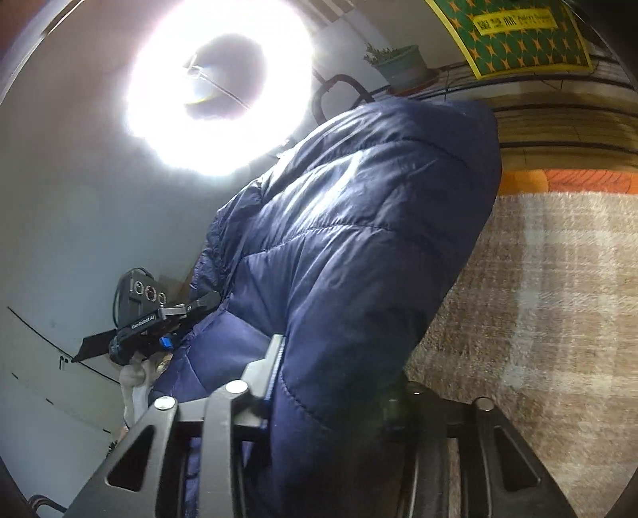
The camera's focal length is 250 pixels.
Prompt: Is it the case that the spot at (x=373, y=85) lies farther from the camera than the spot at (x=159, y=373)? Write 1 for yes and 0 for no.
Response: 1

Prompt: How far does the spot at (x=187, y=249) lie from the point of view of this shot? Answer in a sentence.
Response: The z-distance from the camera to the spot at (x=187, y=249) is 209.1 cm.

Prompt: What is the Euclidean distance between the spot at (x=504, y=293) and the spot at (x=373, y=85)? Answer in a sentence.
Response: Measured point to point, the spot at (x=504, y=293) and the spot at (x=373, y=85) are 79.8 cm apart.

Prompt: Say which is more distant from the camera: the spot at (x=504, y=293) or the spot at (x=232, y=106). Answer in a sentence.
Response: Of the spot at (x=504, y=293) and the spot at (x=232, y=106), the one with the larger depth is the spot at (x=232, y=106).

